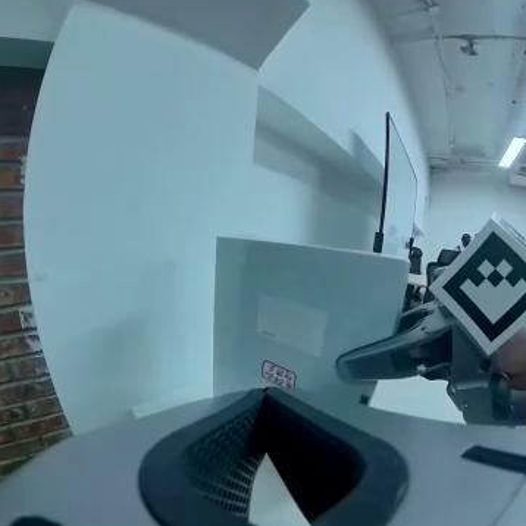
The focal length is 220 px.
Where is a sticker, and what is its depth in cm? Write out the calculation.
Position in the image: (290, 323)
Endpoints: (259, 314), (324, 335)
Size in the image = sqrt((324 - 259)**2 + (335 - 314)**2) = 68 px
True size ~ 7.7 cm
Distance = focal length * true size / size in the image = 220 * 7.7 / 68 = 24.9 cm
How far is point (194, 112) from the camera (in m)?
0.34
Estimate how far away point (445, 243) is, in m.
3.54
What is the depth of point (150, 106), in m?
0.28
